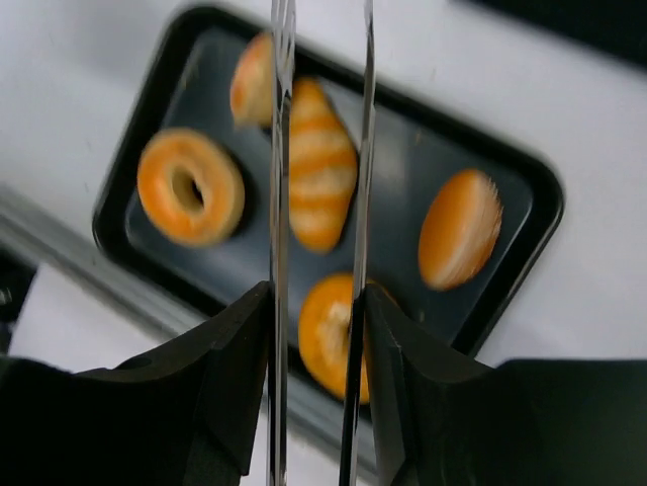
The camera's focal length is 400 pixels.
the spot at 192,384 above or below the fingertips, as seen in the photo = below
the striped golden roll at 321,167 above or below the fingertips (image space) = above
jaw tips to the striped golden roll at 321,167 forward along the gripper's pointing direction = 148 mm
